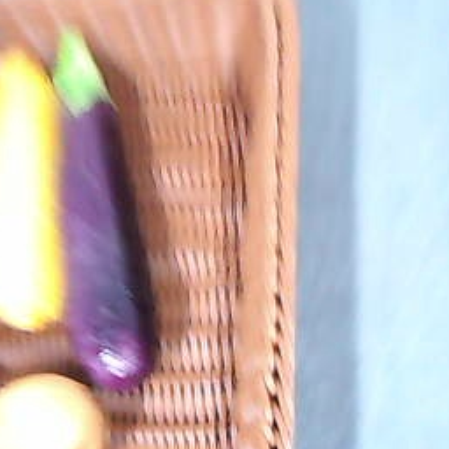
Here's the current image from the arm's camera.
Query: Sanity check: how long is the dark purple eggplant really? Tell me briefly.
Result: The overall length of the dark purple eggplant works out to 6.6 inches.
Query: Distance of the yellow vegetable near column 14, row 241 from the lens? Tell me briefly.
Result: The distance between the lens and the yellow vegetable near column 14, row 241 is 14.5 inches.
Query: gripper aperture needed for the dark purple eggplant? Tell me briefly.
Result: The real width of the dark purple eggplant is roughly 1.3 inches.
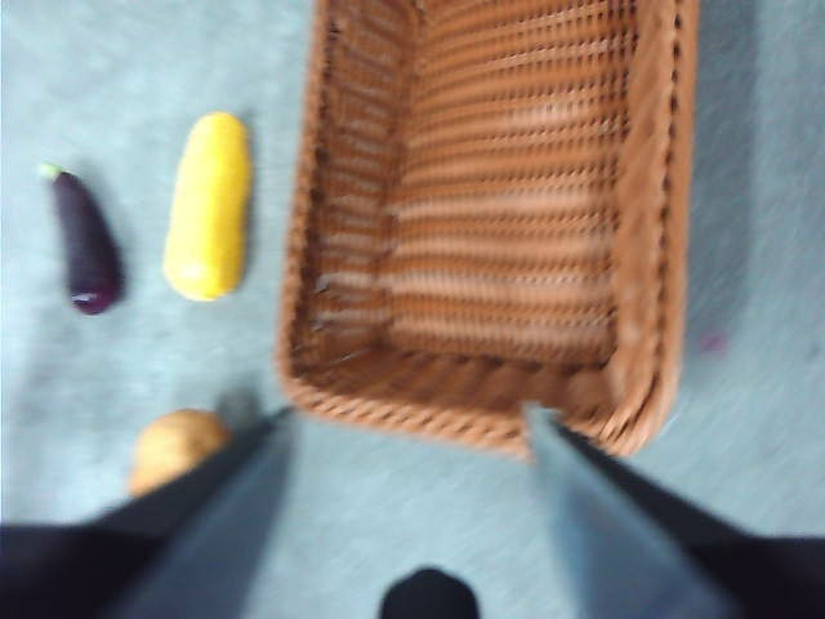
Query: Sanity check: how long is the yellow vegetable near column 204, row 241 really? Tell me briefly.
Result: The overall length of the yellow vegetable near column 204, row 241 works out to 5.3 inches.
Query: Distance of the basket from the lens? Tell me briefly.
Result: The distance between the lens and the basket is 12.2 inches.
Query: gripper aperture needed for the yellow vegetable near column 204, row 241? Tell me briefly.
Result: The real width of the yellow vegetable near column 204, row 241 is roughly 2.0 inches.
